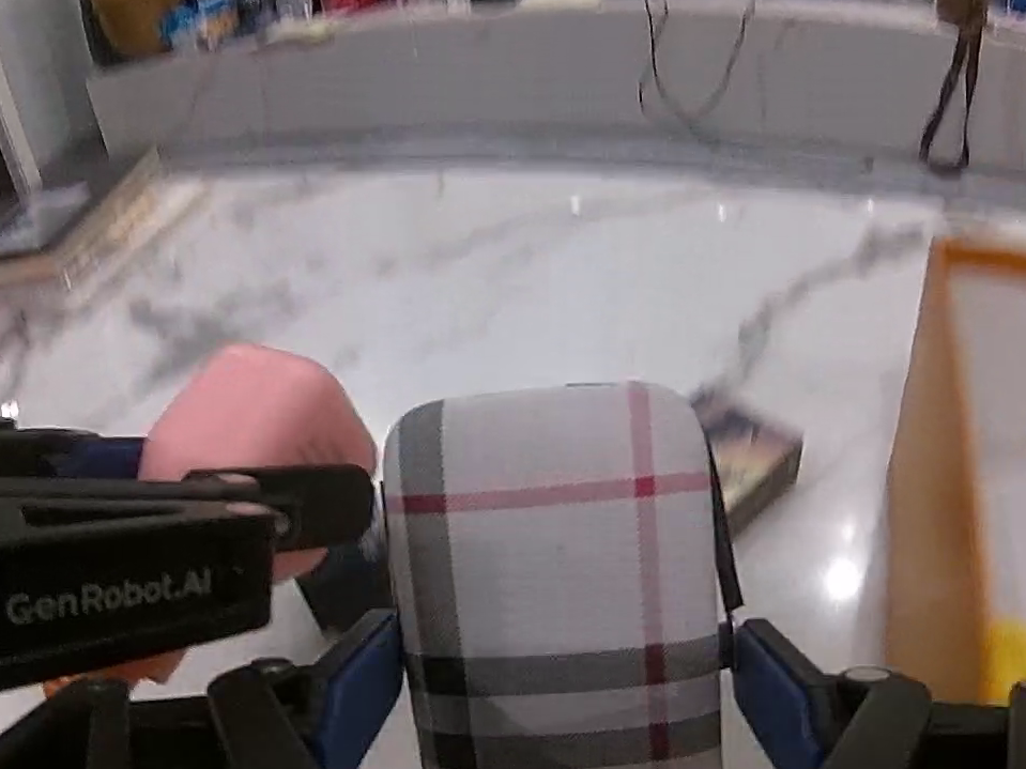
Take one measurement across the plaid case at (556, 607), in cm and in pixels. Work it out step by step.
True span ~ 5.2 cm
Opposite edges: (400, 619), (718, 595)
Span in the image = sqrt((718 - 400)**2 + (619 - 595)**2) = 319 px
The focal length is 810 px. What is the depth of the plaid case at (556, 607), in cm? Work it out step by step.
Distance from the camera = focal length * true span / span in the image = 810 * 5.2 / 319 = 13.2 cm
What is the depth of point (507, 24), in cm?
161.9
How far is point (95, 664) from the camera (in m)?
0.084
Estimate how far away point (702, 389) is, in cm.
39.6
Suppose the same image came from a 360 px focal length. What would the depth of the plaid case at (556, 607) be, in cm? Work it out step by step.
Distance from the camera = focal length * true span / span in the image = 360 * 5.2 / 319 = 5.9 cm
